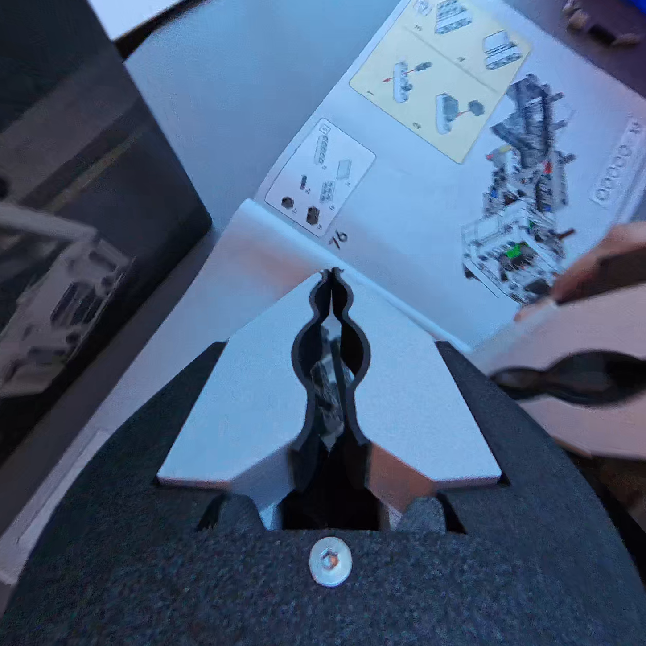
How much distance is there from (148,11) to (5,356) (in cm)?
18.3

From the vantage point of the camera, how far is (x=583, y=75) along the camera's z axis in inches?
8.07

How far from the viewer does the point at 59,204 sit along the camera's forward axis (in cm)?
9.4

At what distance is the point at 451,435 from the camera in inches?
2.83

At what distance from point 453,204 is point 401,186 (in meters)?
0.030

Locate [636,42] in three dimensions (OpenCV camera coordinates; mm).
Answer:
(195, -174, 209)

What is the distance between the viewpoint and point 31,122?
7.5 centimetres

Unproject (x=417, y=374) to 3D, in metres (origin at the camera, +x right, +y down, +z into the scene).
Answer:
(0.023, 0.012, 0.087)

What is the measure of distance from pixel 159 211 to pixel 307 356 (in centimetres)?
8.3

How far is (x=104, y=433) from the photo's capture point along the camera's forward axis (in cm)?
16.3

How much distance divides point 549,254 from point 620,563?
17.6 centimetres

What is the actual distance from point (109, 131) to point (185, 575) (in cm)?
9.9

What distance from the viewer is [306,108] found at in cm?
18.9

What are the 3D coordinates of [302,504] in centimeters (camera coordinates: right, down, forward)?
(-0.8, 8.0, 16.2)

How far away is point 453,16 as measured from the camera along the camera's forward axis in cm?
20.0

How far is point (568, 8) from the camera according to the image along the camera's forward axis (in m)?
0.208

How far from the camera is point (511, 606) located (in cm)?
4.6
